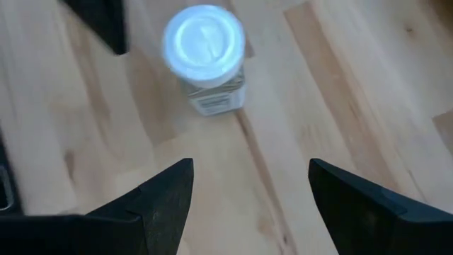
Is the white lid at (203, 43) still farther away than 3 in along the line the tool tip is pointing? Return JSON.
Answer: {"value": false}
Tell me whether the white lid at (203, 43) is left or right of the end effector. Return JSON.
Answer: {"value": "left"}
